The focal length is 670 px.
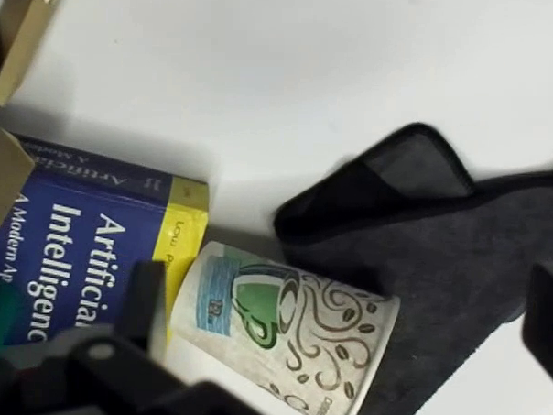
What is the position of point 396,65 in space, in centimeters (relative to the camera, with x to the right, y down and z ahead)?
(6.7, -8.0, 38.7)

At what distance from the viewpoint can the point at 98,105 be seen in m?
0.384

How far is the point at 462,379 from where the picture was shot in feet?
1.620

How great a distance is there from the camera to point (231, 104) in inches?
15.38

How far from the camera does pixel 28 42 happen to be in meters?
0.323

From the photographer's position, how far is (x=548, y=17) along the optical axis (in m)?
0.382

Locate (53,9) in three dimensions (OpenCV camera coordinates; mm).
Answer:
(-118, -105, 348)

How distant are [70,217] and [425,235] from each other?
0.207 meters

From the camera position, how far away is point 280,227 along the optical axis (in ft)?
1.382

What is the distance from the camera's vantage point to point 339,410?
1.181 feet

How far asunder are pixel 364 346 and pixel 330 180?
0.109 m

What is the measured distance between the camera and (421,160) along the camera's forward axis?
1.340ft

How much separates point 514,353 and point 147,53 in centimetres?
32.2

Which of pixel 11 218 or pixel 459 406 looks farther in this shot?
pixel 459 406

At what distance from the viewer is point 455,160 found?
411mm

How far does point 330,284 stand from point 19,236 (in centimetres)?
17.8

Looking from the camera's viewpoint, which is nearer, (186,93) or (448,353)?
(186,93)

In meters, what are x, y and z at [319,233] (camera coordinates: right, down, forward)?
(0.025, 0.016, 0.413)

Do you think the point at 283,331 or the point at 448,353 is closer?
the point at 283,331

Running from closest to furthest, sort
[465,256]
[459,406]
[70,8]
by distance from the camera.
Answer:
[70,8]
[465,256]
[459,406]

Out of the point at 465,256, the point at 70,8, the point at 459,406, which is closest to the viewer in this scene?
the point at 70,8

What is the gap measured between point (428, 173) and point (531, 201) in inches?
2.39

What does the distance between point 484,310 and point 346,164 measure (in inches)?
4.91
